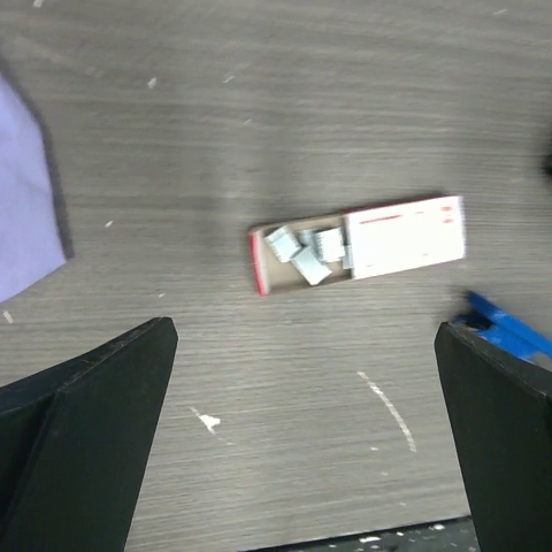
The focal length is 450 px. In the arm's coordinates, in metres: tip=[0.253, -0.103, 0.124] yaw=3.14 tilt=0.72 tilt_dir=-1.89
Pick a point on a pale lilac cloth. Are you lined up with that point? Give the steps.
Pale lilac cloth: pixel (2, 246)
Where the gripper would land if it went straight down: (254, 271)
Gap right in the picture: about -0.119 m
Gap up in the picture: about 0.018 m
Picture right, in the arm's axes = (cos(yaw), sin(yaw)) = (cos(3.14), sin(3.14)) = (-1.000, 0.002)
Picture up, in the arm's axes = (-sin(yaw), cos(yaw)) = (-0.002, -1.000)
Move = gap right * picture right + gap up * picture up = -0.119 * (-1.000, 0.002) + 0.018 * (-0.002, -1.000) = (0.119, -0.018) m
New position = tip + move = (0.253, -0.103) + (0.119, -0.018) = (0.372, -0.121) m
Length of the move = sqrt(0.119^2 + (-0.018)^2) = 0.120 m
Lined up (within 0.02 m)? 0.120 >= 0.02, so no
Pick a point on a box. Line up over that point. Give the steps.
Box: pixel (400, 236)
Where the gripper would land if it went straight down: (254, 271)
Gap right in the picture: about 0.082 m
Gap up in the picture: about 0.019 m
Picture right, in the arm's axes = (cos(yaw), sin(yaw)) = (cos(3.14), sin(3.14)) = (-1.000, 0.002)
Picture up, in the arm's axes = (-sin(yaw), cos(yaw)) = (-0.002, -1.000)
Move = gap right * picture right + gap up * picture up = 0.082 * (-1.000, 0.002) + 0.019 * (-0.002, -1.000) = (-0.082, -0.019) m
New position = tip + move = (0.253, -0.103) + (-0.082, -0.019) = (0.171, -0.122) m
Length of the move = sqrt((-0.082)^2 + (-0.019)^2) = 0.084 m
Already lined up (within 0.02 m)? 0.084 >= 0.02, so no
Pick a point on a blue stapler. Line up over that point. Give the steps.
Blue stapler: pixel (488, 321)
Where the gripper would land if it went straight down: (254, 271)
Gap right in the picture: about 0.147 m
Gap up in the picture: about -0.036 m
Picture right, in the arm's axes = (cos(yaw), sin(yaw)) = (cos(3.14), sin(3.14)) = (-1.000, 0.002)
Picture up, in the arm's axes = (-sin(yaw), cos(yaw)) = (-0.002, -1.000)
Move = gap right * picture right + gap up * picture up = 0.147 * (-1.000, 0.002) + (-0.036) * (-0.002, -1.000) = (-0.147, 0.036) m
New position = tip + move = (0.253, -0.103) + (-0.147, 0.036) = (0.106, -0.067) m
Length of the move = sqrt((-0.147)^2 + 0.036^2) = 0.151 m
Already lined up (within 0.02 m)? 0.151 >= 0.02, so no
